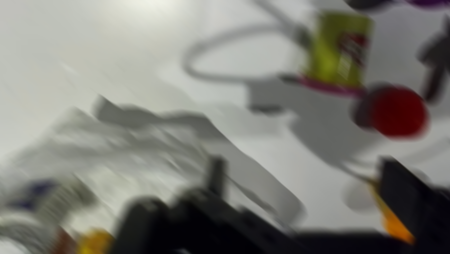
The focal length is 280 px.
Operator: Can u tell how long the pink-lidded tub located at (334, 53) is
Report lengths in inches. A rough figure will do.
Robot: 2 inches.
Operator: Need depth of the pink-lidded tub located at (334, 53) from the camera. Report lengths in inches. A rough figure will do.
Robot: 8 inches.
